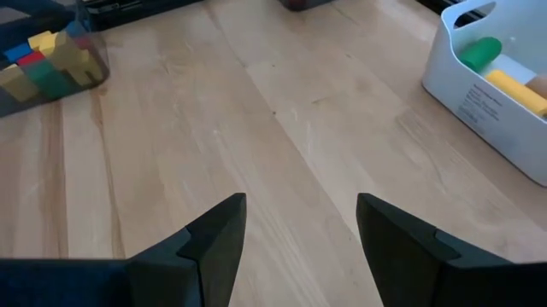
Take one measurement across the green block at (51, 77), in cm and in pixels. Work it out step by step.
Physical span ≈ 3.3 cm
Edges: (40, 89), (58, 71)
Span in pixels = √((58 − 40)² + (89 − 71)²) = 25 px
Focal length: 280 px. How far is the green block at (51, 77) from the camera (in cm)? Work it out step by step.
Depth = focal length × physical span ÷ span in pixels = 280 × 3.3 ÷ 25 = 37.0 cm
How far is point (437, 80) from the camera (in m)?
0.302
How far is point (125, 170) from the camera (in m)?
0.294
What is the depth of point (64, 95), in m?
0.366
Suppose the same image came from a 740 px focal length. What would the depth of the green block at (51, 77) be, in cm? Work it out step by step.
Depth = focal length × physical span ÷ span in pixels = 740 × 3.3 ÷ 25 = 97.7 cm
